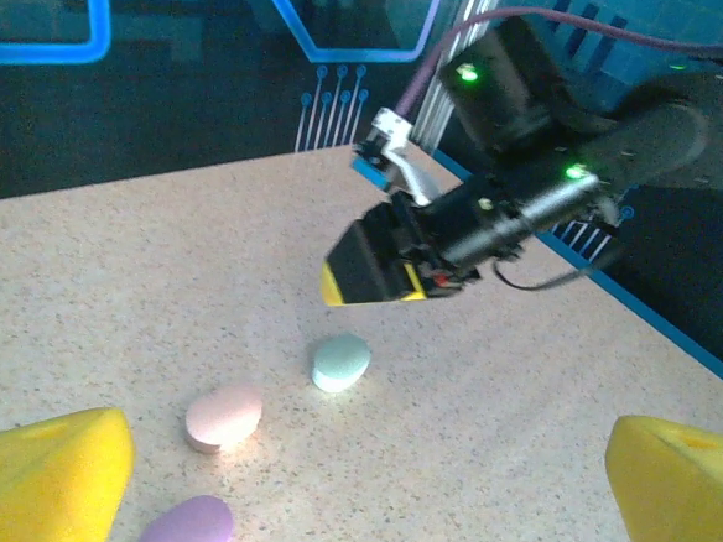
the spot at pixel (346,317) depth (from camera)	0.506 m
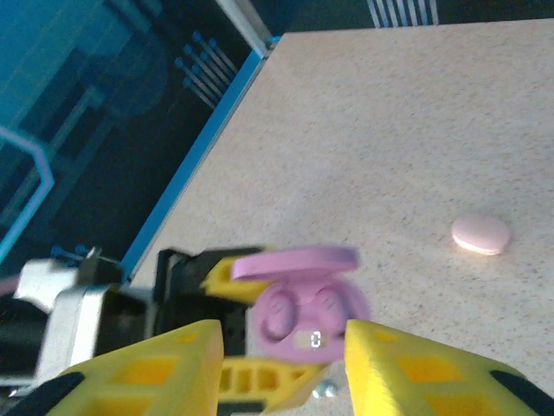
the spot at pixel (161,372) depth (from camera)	0.070 m
